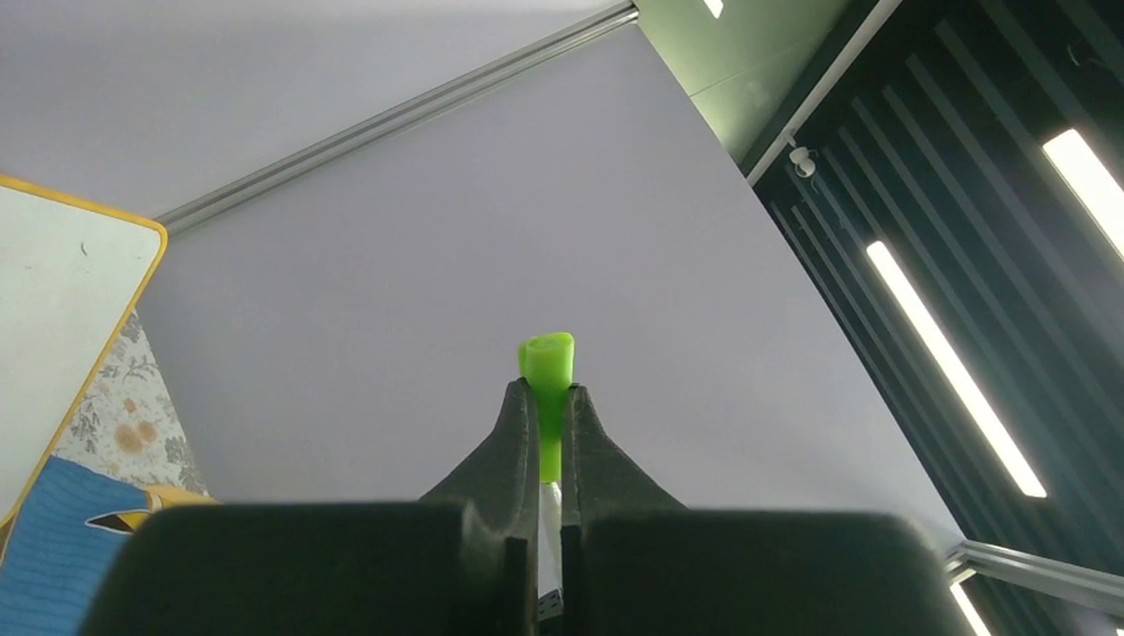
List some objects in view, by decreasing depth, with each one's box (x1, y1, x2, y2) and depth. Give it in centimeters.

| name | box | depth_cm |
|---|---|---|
| white security camera | [789, 147, 816, 179] | 237.6 |
| floral cloth | [53, 313, 207, 494] | 68.5 |
| blue fabric | [0, 457, 148, 635] | 48.5 |

